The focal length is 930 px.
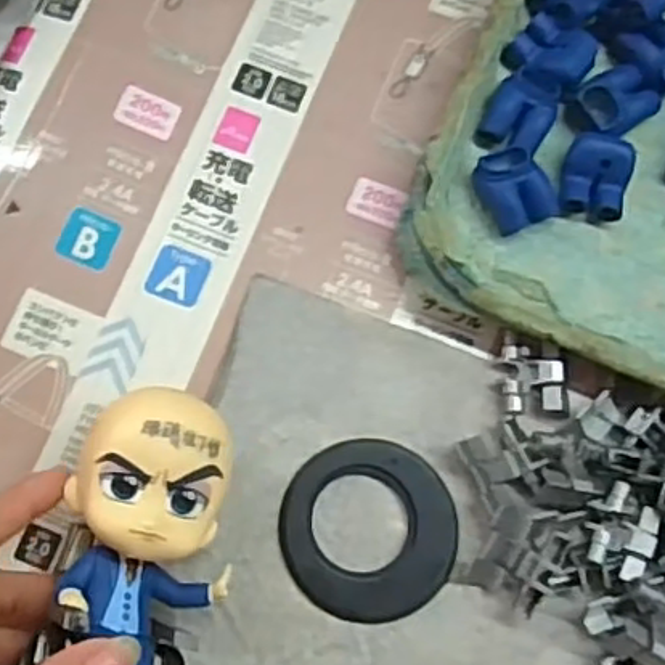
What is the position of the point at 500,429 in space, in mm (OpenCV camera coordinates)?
(58, 34, 333)

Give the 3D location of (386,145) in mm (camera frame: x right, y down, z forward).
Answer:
(20, -72, 362)

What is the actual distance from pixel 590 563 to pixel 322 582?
8.8 centimetres

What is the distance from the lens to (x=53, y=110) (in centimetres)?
34.8

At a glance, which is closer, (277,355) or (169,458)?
(169,458)

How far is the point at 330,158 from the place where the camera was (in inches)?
14.11

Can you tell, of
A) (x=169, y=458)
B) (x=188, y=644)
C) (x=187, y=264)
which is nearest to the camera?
(x=169, y=458)

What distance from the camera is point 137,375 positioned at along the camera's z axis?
328 millimetres

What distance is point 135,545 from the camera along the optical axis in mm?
269

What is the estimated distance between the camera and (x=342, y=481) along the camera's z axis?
0.326 meters

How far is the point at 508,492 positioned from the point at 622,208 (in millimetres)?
113

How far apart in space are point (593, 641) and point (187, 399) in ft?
0.513

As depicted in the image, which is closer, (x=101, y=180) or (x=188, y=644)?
(x=188, y=644)

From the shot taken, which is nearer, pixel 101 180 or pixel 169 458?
pixel 169 458

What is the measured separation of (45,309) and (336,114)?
134mm

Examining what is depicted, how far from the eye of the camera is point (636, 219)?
357 mm

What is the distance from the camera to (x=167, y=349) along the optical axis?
0.333 m

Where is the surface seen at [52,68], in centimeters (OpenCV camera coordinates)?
(-10.9, -10.3, 35.2)

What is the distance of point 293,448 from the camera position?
0.327 m

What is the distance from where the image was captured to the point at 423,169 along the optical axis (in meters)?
0.337

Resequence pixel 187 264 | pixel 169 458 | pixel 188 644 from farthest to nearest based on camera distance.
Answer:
1. pixel 187 264
2. pixel 188 644
3. pixel 169 458

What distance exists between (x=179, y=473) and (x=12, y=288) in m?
0.106

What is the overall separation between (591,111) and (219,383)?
0.170 metres
